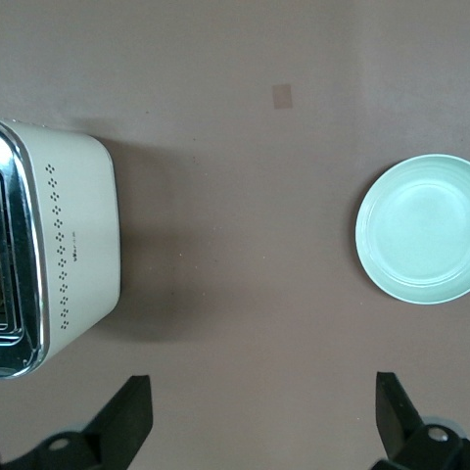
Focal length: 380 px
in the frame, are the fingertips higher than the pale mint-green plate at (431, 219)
No.

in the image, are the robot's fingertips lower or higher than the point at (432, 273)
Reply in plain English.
In the image, the robot's fingertips appear lower than the point at (432, 273).

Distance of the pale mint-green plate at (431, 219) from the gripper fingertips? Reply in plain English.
Estimated at 0.408 m.

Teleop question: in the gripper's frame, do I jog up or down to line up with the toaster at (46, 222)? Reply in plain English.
The gripper should go up.

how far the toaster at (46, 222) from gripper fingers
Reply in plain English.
Looks like 0.297 m.

